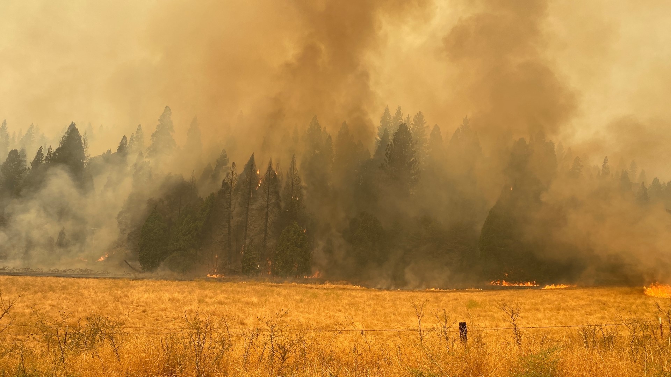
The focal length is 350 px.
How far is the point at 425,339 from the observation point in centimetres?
1147

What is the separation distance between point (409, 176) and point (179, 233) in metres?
43.6

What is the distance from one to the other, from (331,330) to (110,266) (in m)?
59.9

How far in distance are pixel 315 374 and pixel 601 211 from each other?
4698cm

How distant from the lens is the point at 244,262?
49.9 m

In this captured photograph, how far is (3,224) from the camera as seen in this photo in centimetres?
6122

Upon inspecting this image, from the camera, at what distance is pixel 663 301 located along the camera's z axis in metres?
25.0

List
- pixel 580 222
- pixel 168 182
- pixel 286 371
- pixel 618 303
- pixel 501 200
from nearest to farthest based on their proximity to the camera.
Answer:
pixel 286 371 → pixel 618 303 → pixel 580 222 → pixel 501 200 → pixel 168 182

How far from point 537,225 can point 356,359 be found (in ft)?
151

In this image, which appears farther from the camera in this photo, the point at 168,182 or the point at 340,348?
the point at 168,182

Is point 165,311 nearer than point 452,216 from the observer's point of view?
Yes

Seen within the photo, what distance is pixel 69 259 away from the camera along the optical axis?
2448 inches

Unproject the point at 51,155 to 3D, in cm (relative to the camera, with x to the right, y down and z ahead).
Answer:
(-5760, -663, 7100)

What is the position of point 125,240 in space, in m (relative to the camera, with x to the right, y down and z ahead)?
(-37.46, 9.31, 62.38)

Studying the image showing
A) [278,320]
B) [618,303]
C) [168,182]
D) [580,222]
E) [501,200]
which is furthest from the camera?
[168,182]

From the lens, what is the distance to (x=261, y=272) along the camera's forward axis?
5116cm

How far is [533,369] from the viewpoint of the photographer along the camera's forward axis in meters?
6.38

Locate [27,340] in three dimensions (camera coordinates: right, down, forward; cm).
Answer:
(-906, 446, 1028)

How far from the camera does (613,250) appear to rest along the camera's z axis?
1479 inches

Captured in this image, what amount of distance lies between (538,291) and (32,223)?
79.3 meters

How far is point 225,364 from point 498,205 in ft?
163

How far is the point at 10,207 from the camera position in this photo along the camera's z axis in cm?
6316

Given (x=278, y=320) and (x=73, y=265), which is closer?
(x=278, y=320)
